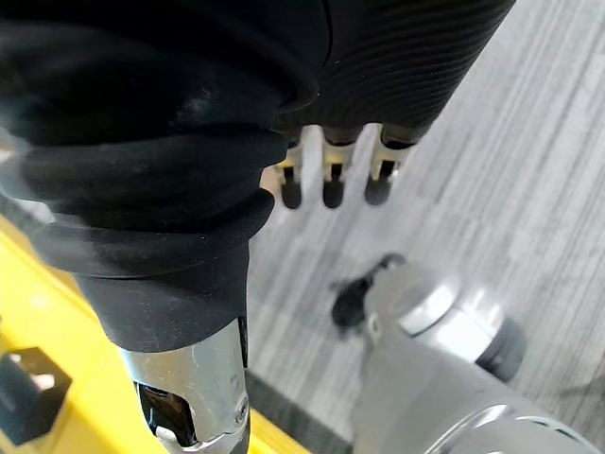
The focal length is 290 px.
How far from the camera would you say the floor at <529, 170> is?

552 mm

How far from the camera would you say the spot at <304, 221> is?

635 mm

How far from the camera would you say the spot at <380, 171> is?

172 mm

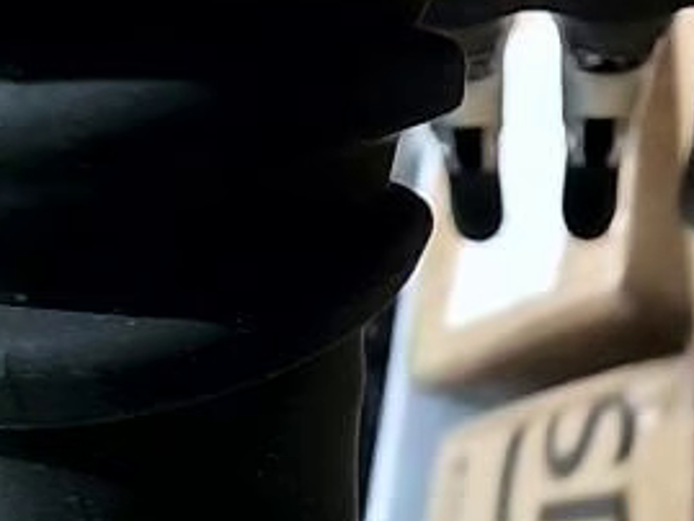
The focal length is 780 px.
How far from the camera would you say the spot at <328, 509> is?

77 mm

How far from the camera would you say the spot at <29, 499> is?

65 mm

How far from the camera would you say the spot at <63, 346> is?

57 mm

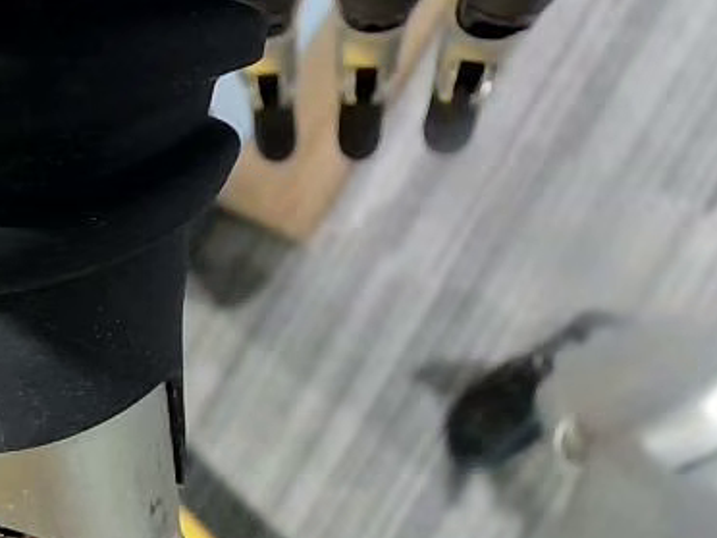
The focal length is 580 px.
How far from the camera would you say the floor at <685, 81> is?

595 mm

How far from the camera would you say the spot at <20, 492> is?

74 mm

How far from the camera would you say the spot at <575, 324> is?

600 mm

